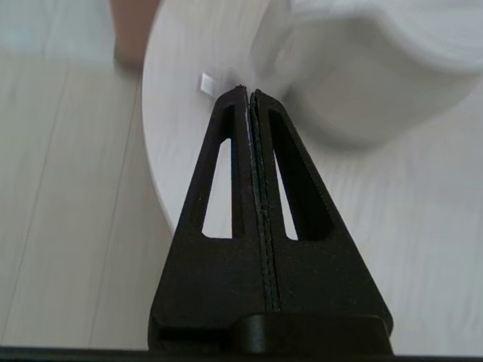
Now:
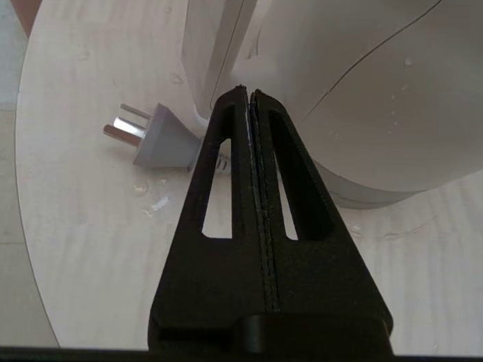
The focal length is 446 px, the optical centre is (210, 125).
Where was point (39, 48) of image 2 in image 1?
[159, 30]
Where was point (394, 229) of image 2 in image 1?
[363, 168]
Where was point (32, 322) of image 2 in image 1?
[86, 237]
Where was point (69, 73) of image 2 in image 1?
[176, 47]
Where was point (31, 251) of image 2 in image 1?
[148, 147]
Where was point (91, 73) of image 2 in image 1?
[189, 49]
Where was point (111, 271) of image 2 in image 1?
[191, 165]
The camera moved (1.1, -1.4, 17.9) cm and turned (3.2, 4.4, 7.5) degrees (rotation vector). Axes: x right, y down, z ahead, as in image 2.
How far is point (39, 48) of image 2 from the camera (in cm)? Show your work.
Match in image 1: (159, 30)
Lens distortion: small
Without the rotation = (159, 30) rotated by (-3.2, -4.4, -7.5) degrees = (114, 64)
Disparity in x = 114 - 39 = 75 px
Pixels from centre = 114 - 210 = -96 px
Depth = (focal length * move right - pixels from centre * move ahead) / disparity = (446 * 1.1 - (-96) * 17.9) / 75 = (490.6 - (-1718.4)) / 75 = 2209 / 75 = 29.5 cm
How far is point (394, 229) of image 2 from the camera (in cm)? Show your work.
Match in image 1: (363, 168)
Lens distortion: small
Without the rotation = (363, 168) rotated by (-3.2, -4.4, -7.5) degrees = (332, 174)
Disparity in x = 332 - 394 = -62 px
Pixels from centre = 332 - 210 = 122 px
Depth = (focal length * move right - pixels from centre * move ahead) / disparity = (446 * 1.1 - 122 * 17.9) / (-62) = (490.6 - 2183.8) / (-62) = -1693.2 / (-62) = 27.3 cm
